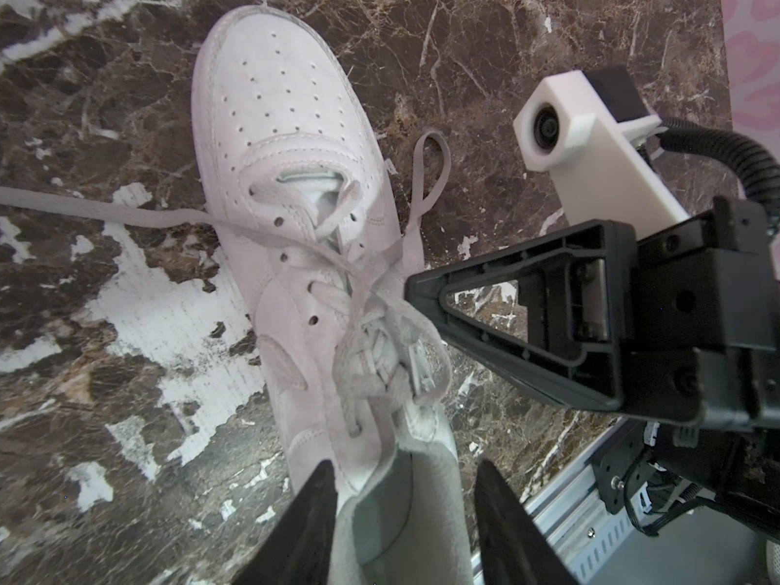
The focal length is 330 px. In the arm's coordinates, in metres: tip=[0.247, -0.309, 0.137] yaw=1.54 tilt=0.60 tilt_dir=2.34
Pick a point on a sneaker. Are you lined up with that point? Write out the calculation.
Sneaker: pixel (290, 161)
Spot straight below the gripper: (376, 450)
Error right in the picture ≈ -0.021 m
Error up in the picture ≈ 0.097 m
Picture right, in the arm's axes = (cos(yaw), sin(yaw)) = (cos(1.54), sin(1.54)) = (0.031, 1.000)
Picture up, in the arm's axes = (-sin(yaw), cos(yaw)) = (-1.000, 0.031)
Move = error right × picture right + error up × picture up = -0.021 × (0.031, 1.000) + 0.097 × (-1.000, 0.031) = (-0.098, -0.018) m
New position = tip + move = (0.247, -0.309) + (-0.098, -0.018) = (0.149, -0.327) m
Distance to move = √((-0.098)² + (-0.018)²) = 0.100 m
Lined up (within 0.02 m)? 0.100 ≥ 0.02, so no
